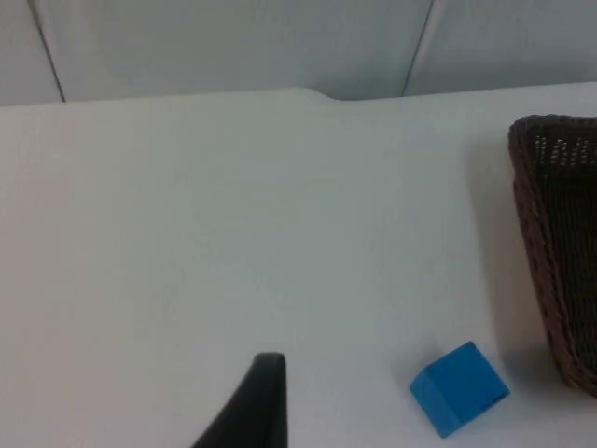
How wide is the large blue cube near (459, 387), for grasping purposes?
67 millimetres.
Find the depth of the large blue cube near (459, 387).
440 millimetres.
